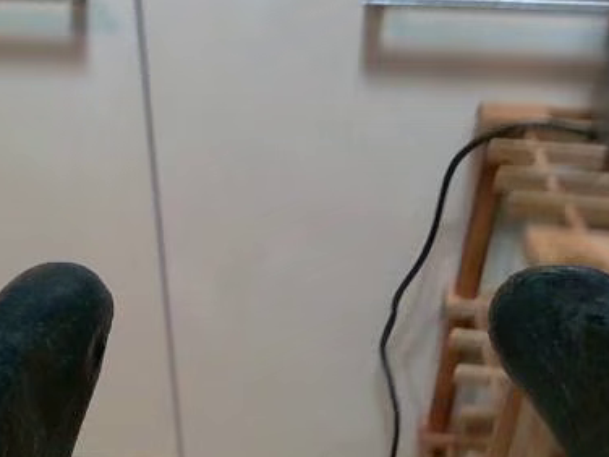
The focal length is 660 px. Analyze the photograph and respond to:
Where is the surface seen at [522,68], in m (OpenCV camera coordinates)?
(0.174, -0.127, 0.537)

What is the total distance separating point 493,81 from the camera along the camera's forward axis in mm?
545

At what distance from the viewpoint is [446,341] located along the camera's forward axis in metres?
0.628

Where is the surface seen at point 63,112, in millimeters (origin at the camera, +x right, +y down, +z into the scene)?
(-235, -112, 613)

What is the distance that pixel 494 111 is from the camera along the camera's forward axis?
534 mm

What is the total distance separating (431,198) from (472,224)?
0.152ft

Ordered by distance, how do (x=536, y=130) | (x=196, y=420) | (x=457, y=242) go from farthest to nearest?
(x=196, y=420) > (x=457, y=242) > (x=536, y=130)

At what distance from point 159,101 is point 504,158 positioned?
309 millimetres

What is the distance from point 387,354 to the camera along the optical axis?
69.7cm

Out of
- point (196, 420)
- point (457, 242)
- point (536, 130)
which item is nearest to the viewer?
point (536, 130)

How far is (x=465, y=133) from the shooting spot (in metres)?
0.567

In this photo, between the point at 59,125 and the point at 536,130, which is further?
the point at 59,125

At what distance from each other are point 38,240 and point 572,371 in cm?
69.0

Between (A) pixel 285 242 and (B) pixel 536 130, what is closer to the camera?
(B) pixel 536 130

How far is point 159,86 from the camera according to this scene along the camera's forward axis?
0.589 metres

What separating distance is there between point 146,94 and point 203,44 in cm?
7.5

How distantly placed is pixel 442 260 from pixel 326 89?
197mm

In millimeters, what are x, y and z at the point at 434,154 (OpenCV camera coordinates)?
(113, -64, 580)

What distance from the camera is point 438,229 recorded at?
60.3 centimetres

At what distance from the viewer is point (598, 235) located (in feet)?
1.208

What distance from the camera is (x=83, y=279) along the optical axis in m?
0.094

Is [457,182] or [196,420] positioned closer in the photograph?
[457,182]
